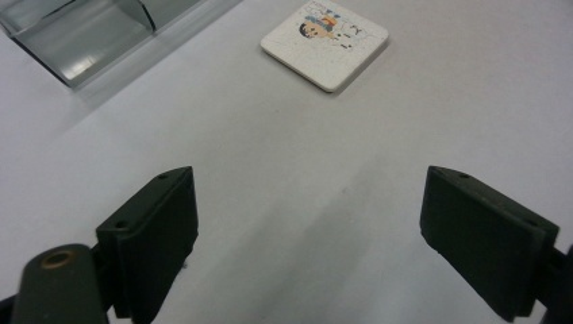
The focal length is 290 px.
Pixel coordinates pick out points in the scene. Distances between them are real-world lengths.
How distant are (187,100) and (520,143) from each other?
0.580ft

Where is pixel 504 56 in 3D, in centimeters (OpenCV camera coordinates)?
(12.6, -6.2, 16.8)

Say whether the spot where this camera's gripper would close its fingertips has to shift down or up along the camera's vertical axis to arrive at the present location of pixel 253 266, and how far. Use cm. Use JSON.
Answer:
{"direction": "down", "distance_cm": 3.8}

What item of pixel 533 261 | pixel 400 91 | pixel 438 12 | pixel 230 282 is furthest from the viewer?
pixel 438 12

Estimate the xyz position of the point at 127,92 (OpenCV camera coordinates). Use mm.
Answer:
(-94, -41, 172)

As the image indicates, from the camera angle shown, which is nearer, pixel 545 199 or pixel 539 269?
pixel 539 269

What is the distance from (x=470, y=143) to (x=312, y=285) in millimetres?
104

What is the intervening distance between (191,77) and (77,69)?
0.240ft

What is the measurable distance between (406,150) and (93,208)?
0.514 ft

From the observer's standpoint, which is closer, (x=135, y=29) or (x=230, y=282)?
(x=230, y=282)

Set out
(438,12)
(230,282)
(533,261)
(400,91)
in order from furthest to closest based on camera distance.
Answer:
(438,12) → (400,91) → (230,282) → (533,261)

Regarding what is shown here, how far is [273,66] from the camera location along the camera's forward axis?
0.573 ft

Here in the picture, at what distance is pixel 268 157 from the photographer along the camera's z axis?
0.149 meters

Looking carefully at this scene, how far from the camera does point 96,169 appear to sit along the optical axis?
0.152m

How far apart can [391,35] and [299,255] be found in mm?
142

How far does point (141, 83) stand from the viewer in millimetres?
175

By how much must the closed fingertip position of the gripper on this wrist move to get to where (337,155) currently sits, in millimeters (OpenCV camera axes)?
(16, -11, 34)

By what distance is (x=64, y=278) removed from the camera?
0.053m

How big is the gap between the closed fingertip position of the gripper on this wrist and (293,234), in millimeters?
32

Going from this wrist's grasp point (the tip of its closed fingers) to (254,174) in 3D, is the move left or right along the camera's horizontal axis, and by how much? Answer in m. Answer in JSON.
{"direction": "left", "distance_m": 0.025}

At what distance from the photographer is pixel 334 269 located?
124 millimetres

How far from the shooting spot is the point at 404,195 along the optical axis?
0.448 ft

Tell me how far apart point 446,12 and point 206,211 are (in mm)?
189

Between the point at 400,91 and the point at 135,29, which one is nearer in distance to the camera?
the point at 400,91

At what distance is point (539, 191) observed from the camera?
134 mm

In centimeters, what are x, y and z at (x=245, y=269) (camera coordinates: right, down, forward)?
(-1.8, 4.6, 12.6)

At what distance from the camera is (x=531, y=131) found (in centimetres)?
14.7
